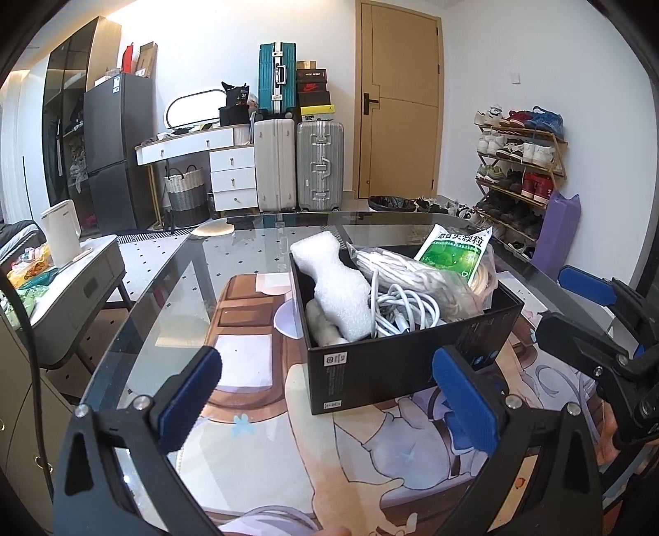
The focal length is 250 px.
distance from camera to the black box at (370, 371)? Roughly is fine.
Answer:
15 cm.
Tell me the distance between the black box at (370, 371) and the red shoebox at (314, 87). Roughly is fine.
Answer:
202 cm.
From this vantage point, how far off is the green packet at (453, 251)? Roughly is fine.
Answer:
20 cm.
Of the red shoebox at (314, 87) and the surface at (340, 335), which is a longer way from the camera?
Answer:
The red shoebox at (314, 87).
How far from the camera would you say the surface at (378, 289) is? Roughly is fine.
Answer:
18 cm.
